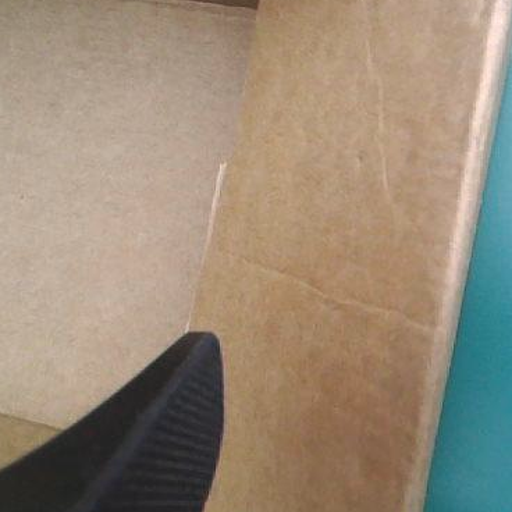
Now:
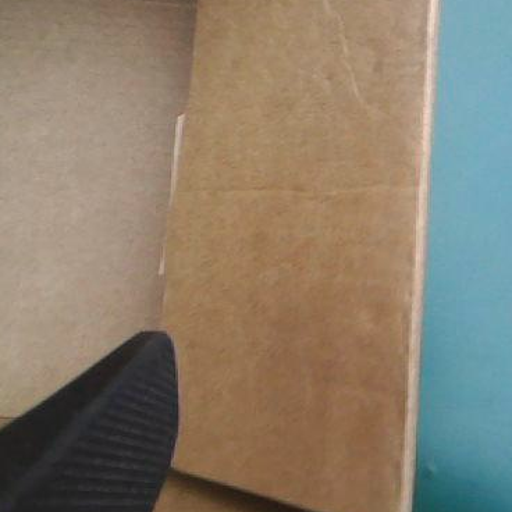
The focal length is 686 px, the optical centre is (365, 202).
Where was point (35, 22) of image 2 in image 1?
[120, 34]
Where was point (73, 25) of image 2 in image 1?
[155, 39]
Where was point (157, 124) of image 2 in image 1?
[228, 150]
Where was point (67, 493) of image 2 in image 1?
on the gripper
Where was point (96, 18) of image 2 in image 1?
[178, 32]
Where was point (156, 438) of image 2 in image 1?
on the gripper
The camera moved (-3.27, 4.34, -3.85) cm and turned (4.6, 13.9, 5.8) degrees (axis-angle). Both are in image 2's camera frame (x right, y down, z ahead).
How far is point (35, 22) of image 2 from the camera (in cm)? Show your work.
Same point in image 1: (120, 34)
Lens distortion: small
With the camera's turn undone = (120, 34) rotated by (-4.6, -13.9, -5.8) degrees = (-99, 111)
Disparity in x = -99 - 35 = -134 px
Pixels from centre = -99 - 365 = -464 px
Depth = (focal length · move right - pixels from centre · move ahead) / disparity = (686 · (-3.27) - (-464) · (-3.85)) / (-134) = (-2243.22 - 1786.4) / (-134) = -4029.62 / (-134) = 30.1 cm
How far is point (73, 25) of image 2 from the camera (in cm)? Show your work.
Same point in image 1: (155, 39)
Lens distortion: small
With the camera's turn undone = (155, 39) rotated by (-4.6, -13.9, -5.8) degrees = (-56, 114)
Disparity in x = -56 - 73 = -129 px
Pixels from centre = -56 - 365 = -421 px
Depth = (focal length · move right - pixels from centre · move ahead) / disparity = (686 · (-3.27) - (-421) · (-3.85)) / (-129) = (-2243.22 - 1620.85) / (-129) = -3864.07 / (-129) = 30.0 cm
